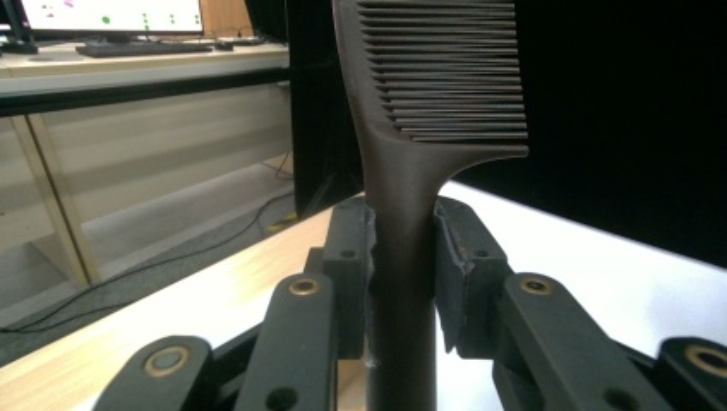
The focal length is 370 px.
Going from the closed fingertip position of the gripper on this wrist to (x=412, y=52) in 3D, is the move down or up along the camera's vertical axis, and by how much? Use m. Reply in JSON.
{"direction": "up", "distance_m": 0.043}

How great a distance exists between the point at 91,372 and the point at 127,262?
130.1cm

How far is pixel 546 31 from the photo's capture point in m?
0.83

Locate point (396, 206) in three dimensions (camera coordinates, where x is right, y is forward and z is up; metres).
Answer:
(0.007, 0.083, 0.000)

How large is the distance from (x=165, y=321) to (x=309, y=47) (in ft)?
3.73

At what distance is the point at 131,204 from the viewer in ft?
4.33

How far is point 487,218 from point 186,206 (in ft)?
5.39

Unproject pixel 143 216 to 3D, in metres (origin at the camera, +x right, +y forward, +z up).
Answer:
(-1.008, 1.690, -0.050)

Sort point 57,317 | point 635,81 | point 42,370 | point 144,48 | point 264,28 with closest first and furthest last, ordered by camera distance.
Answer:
point 42,370
point 635,81
point 57,317
point 144,48
point 264,28

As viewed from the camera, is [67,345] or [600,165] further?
[600,165]

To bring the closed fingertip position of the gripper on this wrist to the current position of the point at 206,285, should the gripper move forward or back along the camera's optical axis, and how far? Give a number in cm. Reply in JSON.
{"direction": "forward", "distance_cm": 29.1}

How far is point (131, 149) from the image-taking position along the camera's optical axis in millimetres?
1256

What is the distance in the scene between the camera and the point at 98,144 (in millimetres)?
1173

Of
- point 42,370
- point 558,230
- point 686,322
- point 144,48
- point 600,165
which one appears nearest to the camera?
point 42,370

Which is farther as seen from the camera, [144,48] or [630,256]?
[144,48]

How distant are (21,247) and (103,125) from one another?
70.7cm

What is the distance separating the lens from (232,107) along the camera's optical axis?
149.6 cm

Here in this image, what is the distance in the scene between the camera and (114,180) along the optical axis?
1.25 m

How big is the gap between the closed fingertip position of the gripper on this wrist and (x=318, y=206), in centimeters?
135.6

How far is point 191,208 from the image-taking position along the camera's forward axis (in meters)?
1.80

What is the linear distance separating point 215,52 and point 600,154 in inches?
53.70

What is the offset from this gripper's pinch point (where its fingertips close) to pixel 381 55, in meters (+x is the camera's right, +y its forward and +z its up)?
(-0.006, -0.029, 0.042)

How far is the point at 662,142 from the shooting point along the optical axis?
2.299 feet

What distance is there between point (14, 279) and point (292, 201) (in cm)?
110.9

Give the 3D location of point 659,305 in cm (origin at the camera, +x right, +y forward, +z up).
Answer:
(30.9, 38.6, -10.5)

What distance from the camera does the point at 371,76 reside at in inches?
3.31

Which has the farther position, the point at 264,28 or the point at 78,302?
the point at 264,28
